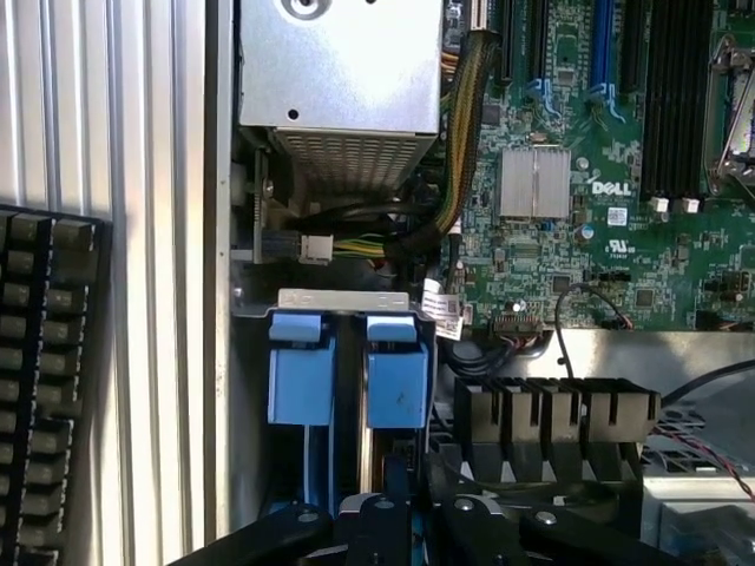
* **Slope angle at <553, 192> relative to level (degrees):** 1°
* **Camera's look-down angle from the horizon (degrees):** 85°
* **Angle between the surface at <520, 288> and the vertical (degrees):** 89°
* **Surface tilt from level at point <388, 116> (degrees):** 3°
